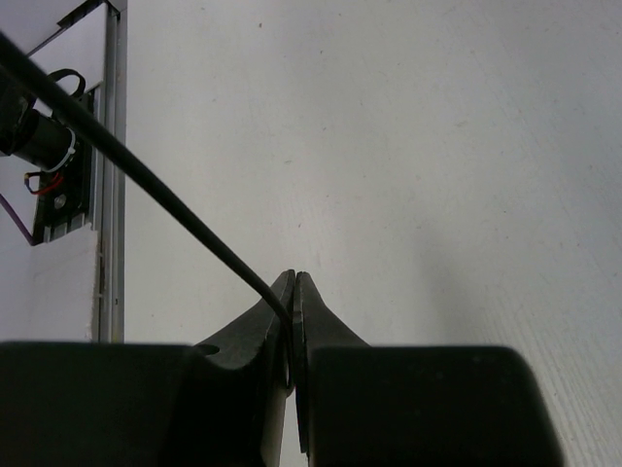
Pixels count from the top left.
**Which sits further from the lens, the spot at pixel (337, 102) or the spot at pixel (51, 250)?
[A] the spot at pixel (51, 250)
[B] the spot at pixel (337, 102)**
[A] the spot at pixel (51, 250)

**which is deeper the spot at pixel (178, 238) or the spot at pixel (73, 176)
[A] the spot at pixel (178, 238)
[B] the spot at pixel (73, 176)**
[B] the spot at pixel (73, 176)

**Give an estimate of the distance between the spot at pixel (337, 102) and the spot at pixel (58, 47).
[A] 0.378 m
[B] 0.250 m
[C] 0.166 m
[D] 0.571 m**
[D] 0.571 m

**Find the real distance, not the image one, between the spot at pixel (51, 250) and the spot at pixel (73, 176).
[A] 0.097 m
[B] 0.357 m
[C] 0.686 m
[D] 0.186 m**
[A] 0.097 m

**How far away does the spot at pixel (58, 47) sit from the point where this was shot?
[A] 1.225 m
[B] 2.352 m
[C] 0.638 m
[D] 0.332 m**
[C] 0.638 m

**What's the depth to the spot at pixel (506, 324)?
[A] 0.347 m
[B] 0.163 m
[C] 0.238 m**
[C] 0.238 m

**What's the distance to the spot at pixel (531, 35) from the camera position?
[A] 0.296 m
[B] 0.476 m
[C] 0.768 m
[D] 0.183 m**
[A] 0.296 m

